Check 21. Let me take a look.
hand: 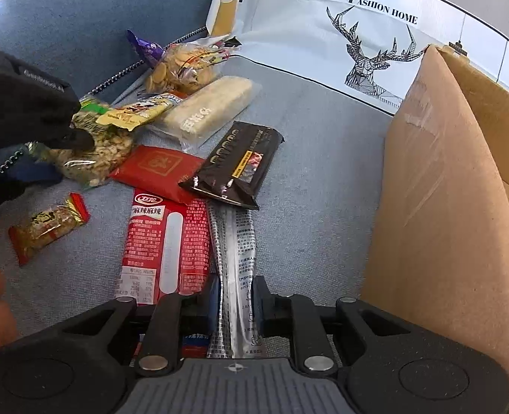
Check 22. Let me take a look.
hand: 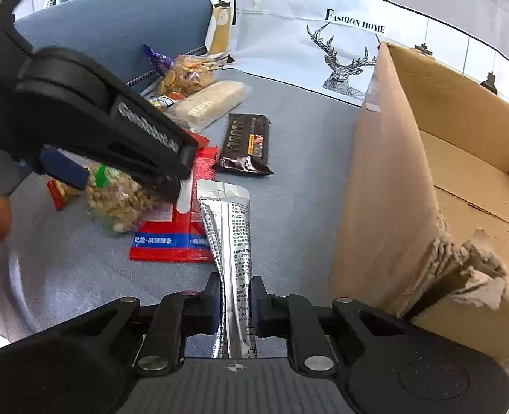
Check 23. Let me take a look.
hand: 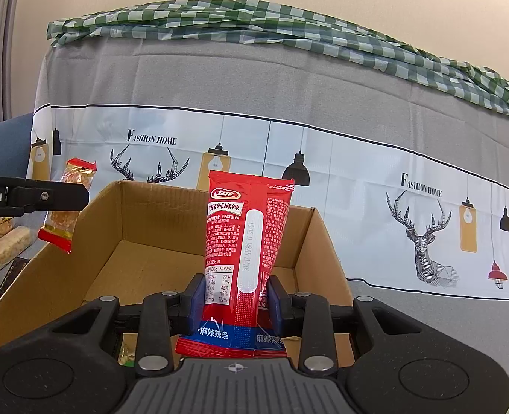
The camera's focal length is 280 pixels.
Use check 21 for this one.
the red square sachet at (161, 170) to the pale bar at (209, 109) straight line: 7.7 cm
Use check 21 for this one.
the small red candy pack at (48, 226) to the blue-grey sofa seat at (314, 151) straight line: 24.0 cm
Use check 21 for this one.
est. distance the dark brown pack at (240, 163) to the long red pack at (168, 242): 8.3 cm
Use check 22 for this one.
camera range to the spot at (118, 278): 18.2 cm
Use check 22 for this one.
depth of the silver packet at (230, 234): 13.9 cm
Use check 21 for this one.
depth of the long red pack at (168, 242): 17.7 cm
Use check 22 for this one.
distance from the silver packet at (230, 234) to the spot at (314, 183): 16.0 cm
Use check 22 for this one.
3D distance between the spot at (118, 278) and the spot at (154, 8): 38.3 cm
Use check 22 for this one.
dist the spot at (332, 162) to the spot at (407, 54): 18.0 cm
